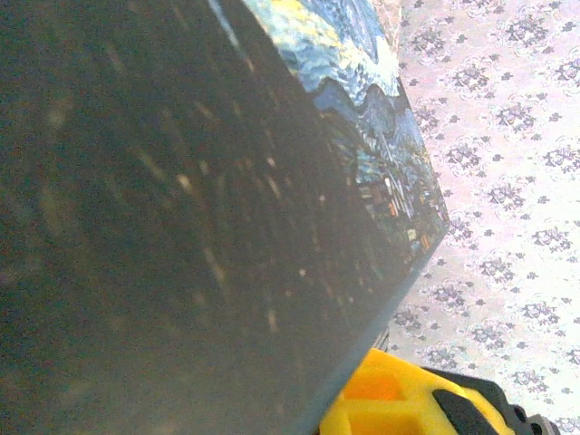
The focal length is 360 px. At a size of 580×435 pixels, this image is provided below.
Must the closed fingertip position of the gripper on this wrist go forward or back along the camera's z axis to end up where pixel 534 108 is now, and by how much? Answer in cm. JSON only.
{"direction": "forward", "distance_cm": 40.6}

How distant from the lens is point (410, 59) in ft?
1.850

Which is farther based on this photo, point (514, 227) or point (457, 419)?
point (514, 227)

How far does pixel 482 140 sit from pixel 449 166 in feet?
0.195

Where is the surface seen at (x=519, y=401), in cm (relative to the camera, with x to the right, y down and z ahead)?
(36.5, 29.7, 57.0)

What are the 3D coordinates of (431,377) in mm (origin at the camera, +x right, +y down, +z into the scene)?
(26, 30, 67)

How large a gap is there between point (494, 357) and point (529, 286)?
0.439ft

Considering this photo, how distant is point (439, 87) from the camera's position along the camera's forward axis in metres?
0.552

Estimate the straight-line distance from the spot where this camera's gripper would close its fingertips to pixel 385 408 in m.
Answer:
0.037

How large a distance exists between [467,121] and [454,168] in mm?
72

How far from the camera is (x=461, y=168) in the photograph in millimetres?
556

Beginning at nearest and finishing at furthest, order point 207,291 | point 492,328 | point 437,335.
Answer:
point 207,291, point 492,328, point 437,335

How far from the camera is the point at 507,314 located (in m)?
0.559

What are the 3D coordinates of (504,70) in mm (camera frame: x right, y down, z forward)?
(303, -214, 508)

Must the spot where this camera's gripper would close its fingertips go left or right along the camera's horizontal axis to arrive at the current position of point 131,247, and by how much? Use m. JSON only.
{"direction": "left", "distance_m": 0.021}

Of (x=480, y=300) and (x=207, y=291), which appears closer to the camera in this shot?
(x=207, y=291)

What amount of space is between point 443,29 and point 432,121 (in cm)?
13.7

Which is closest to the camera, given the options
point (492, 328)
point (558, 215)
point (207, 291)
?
point (207, 291)

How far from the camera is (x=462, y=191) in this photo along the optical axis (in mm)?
561

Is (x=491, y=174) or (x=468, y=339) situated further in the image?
(x=468, y=339)

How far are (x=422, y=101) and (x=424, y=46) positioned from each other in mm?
84

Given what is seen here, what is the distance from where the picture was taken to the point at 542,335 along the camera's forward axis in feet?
1.773

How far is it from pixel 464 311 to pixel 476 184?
21.1 cm

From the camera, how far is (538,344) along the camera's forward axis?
545 mm

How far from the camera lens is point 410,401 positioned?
0.060 meters

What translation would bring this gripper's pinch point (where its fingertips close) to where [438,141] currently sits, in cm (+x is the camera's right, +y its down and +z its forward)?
(22.8, -15.7, 47.3)

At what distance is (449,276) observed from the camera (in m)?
0.591
